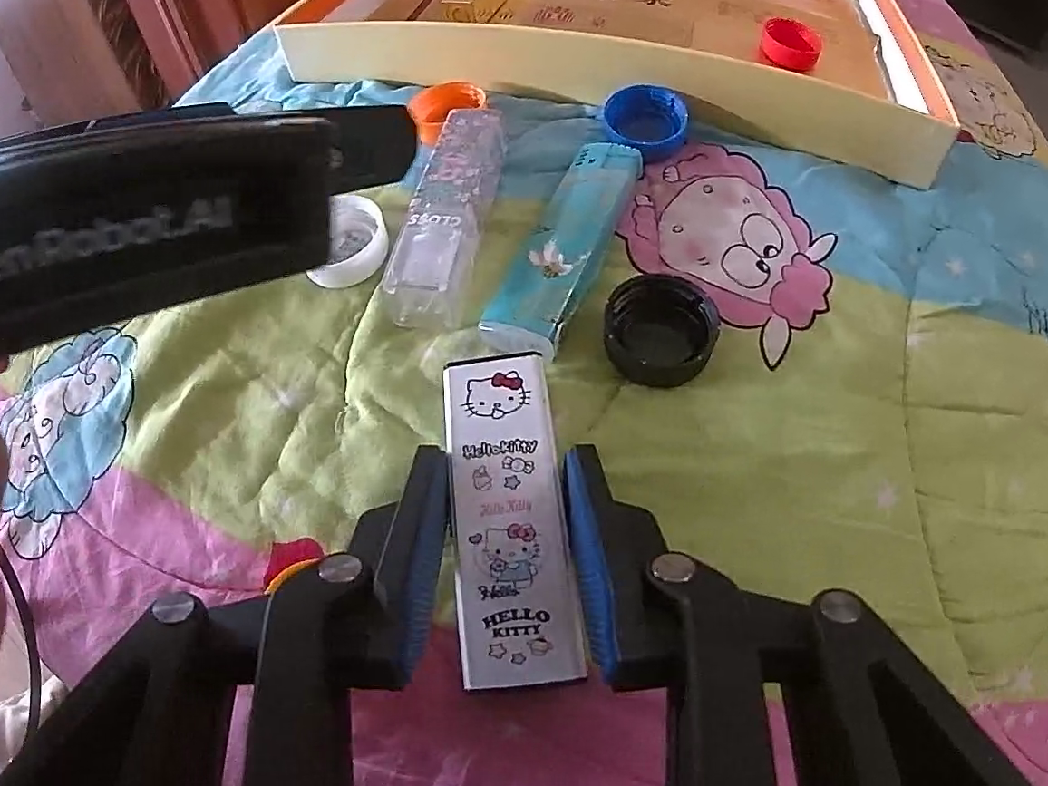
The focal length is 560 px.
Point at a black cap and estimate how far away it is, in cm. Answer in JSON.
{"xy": [663, 325], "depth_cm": 14.6}
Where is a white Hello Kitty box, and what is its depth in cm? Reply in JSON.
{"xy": [517, 603], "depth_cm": 10.2}
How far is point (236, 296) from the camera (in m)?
0.169
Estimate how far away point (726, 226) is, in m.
0.169
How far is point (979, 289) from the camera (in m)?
0.146
